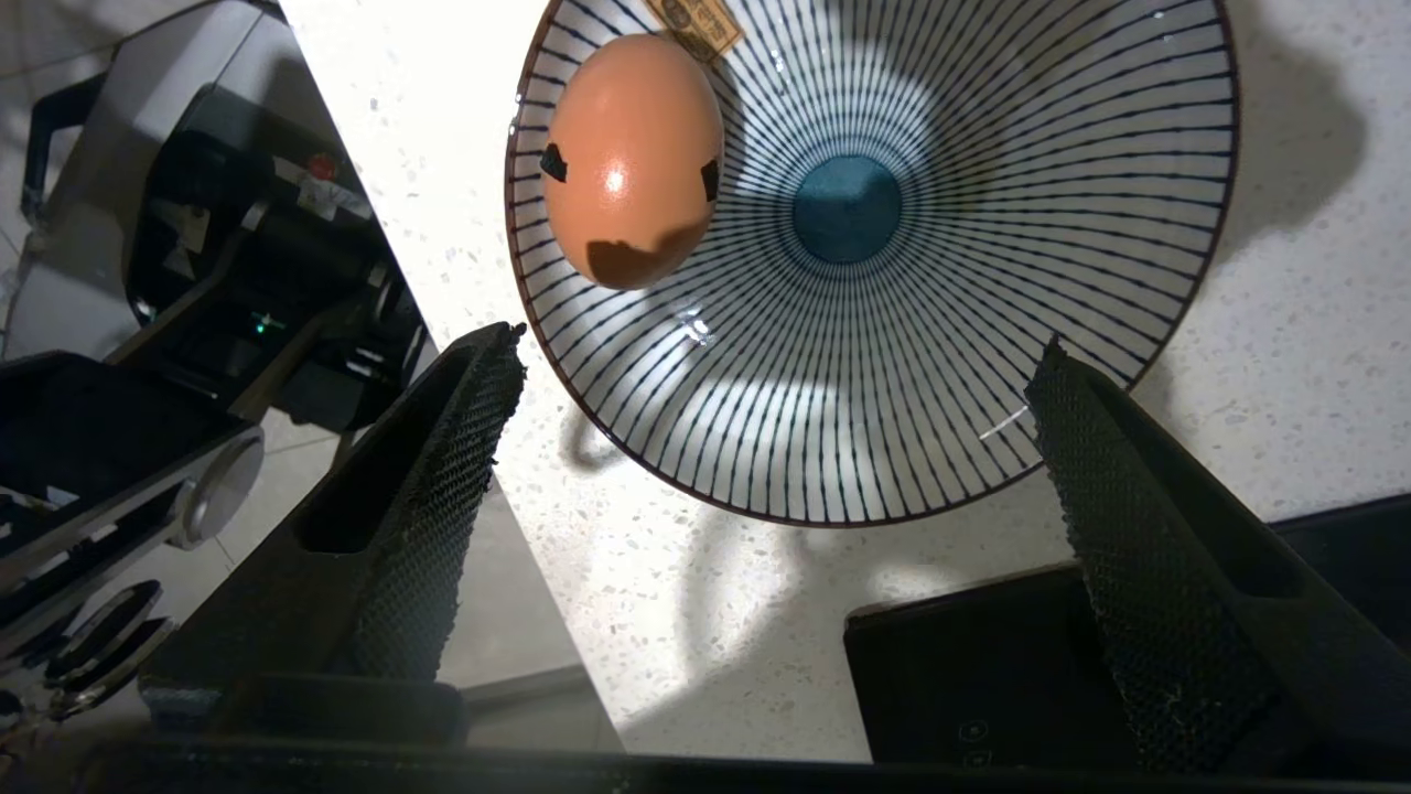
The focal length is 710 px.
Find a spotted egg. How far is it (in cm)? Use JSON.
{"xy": [632, 154], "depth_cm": 15.0}
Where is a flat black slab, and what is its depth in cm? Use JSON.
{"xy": [991, 661], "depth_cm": 26.6}
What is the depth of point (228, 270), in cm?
82.2
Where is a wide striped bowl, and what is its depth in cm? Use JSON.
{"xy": [882, 442], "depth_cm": 22.0}
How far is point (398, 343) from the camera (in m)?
0.88
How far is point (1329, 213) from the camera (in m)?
0.21
